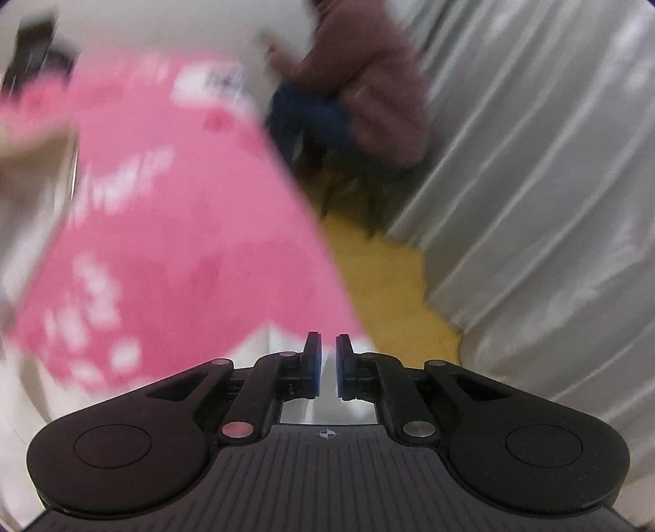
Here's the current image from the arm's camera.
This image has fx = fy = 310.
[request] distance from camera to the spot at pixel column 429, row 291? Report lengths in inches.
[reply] 42.4 in
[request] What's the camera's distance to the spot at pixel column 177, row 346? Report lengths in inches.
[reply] 6.6 in
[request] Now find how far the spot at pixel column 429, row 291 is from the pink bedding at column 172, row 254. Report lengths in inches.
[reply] 39.1 in
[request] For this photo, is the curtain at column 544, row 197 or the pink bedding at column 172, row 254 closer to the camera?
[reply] The pink bedding
